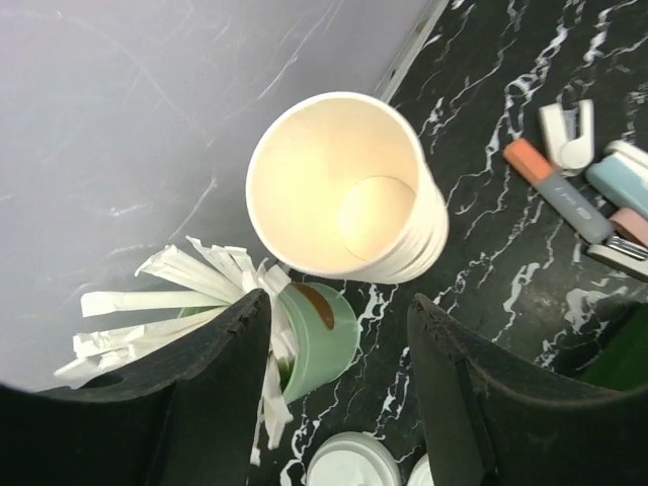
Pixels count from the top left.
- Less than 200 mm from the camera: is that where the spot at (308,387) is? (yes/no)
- No.
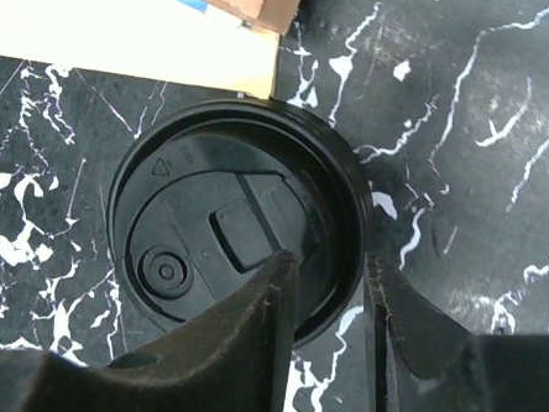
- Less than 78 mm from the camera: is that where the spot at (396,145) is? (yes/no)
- No.
